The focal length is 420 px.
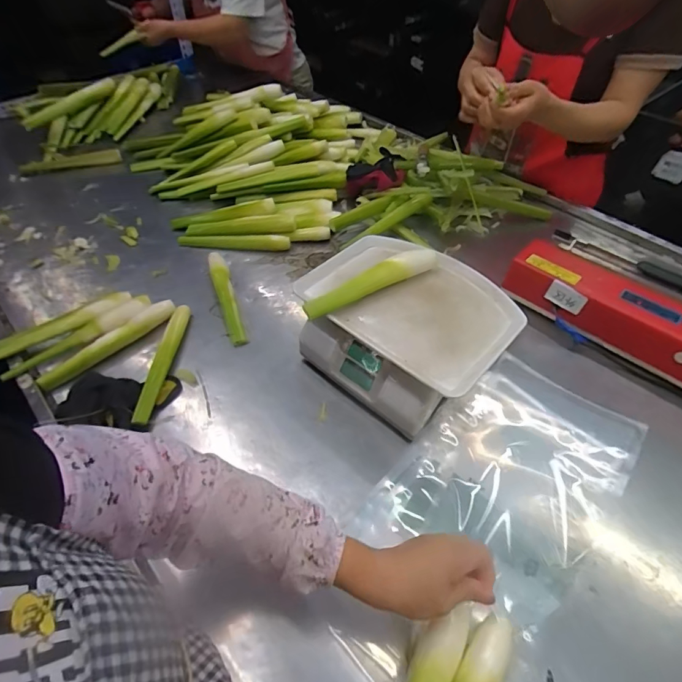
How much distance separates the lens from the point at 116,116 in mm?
1205

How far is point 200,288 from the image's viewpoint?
2.640 ft

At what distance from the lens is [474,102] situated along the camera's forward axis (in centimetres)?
76.3

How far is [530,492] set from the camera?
52.9cm

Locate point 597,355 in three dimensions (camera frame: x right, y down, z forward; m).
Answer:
(0.425, 0.024, 0.698)

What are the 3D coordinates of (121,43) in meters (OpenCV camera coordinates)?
(-0.616, -0.834, 1.179)

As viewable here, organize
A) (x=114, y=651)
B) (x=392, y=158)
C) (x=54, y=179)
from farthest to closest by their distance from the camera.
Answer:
1. (x=54, y=179)
2. (x=392, y=158)
3. (x=114, y=651)

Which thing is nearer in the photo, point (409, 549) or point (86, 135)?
point (409, 549)

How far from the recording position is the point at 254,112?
1062 mm

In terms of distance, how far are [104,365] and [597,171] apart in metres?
1.05

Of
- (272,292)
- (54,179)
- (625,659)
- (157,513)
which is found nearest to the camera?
(157,513)

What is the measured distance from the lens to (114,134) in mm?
1231

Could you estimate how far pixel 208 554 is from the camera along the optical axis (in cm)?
37.6

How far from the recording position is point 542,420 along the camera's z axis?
61.6cm

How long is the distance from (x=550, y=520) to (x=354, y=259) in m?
0.46

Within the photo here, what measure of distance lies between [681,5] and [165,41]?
4.593ft

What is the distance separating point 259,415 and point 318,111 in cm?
87.1

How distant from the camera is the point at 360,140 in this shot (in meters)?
1.14

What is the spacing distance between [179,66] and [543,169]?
1359 millimetres

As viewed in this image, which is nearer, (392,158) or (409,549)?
(409,549)

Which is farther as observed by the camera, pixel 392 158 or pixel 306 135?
pixel 306 135

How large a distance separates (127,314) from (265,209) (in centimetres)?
35.3

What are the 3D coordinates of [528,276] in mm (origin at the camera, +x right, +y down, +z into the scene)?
(324, -111, 729)
